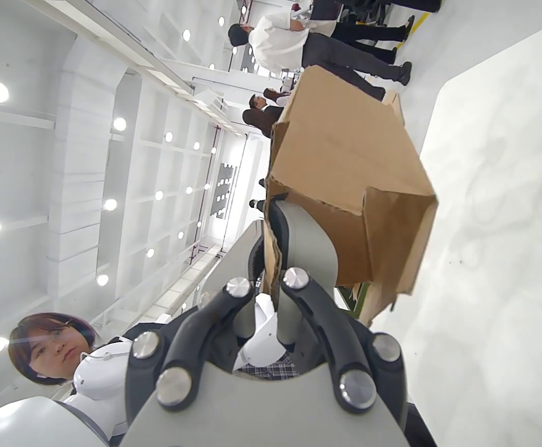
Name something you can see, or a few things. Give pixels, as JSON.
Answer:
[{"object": "carton", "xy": [345, 164]}]

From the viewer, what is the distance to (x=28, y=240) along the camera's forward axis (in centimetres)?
367.0

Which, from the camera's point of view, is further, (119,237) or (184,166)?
(184,166)

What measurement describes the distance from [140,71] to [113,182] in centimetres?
223.3

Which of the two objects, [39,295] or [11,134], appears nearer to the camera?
[11,134]

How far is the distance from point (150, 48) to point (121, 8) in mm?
776

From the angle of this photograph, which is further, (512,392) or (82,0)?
(82,0)

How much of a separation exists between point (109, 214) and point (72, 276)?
1.283 meters

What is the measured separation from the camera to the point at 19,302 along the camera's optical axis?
11.932 ft

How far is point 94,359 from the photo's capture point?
407 mm

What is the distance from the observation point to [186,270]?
22.813 feet

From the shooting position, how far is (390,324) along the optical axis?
521mm

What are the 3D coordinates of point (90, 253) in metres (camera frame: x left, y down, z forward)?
(3.338, 0.547, 4.409)

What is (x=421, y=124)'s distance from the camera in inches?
64.04

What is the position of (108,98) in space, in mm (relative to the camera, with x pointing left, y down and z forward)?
(3013, -2296, 4279)

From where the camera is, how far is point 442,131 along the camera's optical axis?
45.6 cm

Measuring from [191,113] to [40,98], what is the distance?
3201mm

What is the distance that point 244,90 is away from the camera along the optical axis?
4986 mm
